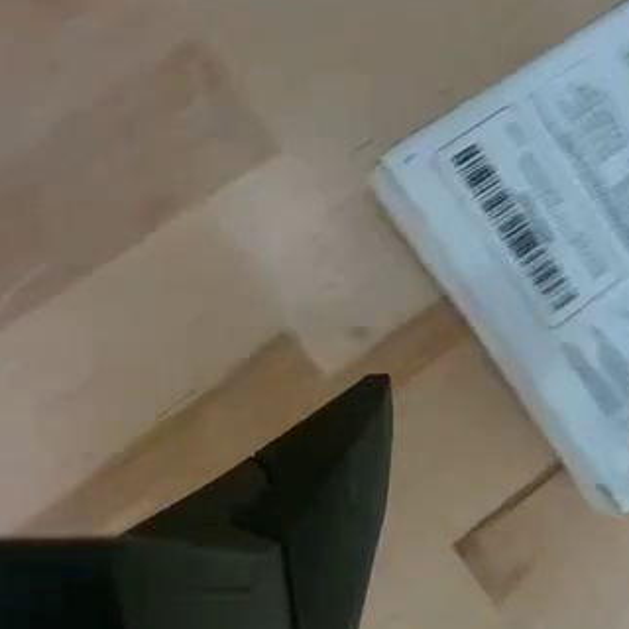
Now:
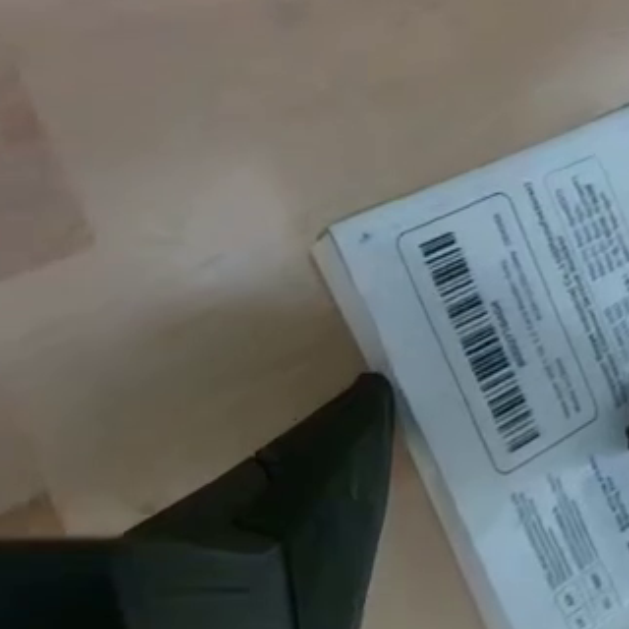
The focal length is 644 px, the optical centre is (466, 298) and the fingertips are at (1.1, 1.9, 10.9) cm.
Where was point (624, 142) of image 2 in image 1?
[609, 43]
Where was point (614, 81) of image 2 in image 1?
out of view
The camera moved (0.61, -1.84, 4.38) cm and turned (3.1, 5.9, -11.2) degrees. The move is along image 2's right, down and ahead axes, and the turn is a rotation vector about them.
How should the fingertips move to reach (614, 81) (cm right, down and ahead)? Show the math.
Match in image 1: out of view, so can't triangulate
Estimated depth ≈ 11.7 cm
Right of the camera = (x − centre x) × depth / focal length = (614 − 466) × 11.7 / 644 = 2.7 cm
Down from the camera = (y − centre y) × depth / focal length = (81 − 298) × 11.7 / 644 = -3.9 cm
Offset = (right, down, depth) − fingertips = (2.7, -3.9, 11.7) − (1.1, 1.9, 10.9) = (1.6, -5.8, 0.8) cm
Between the fingers? no
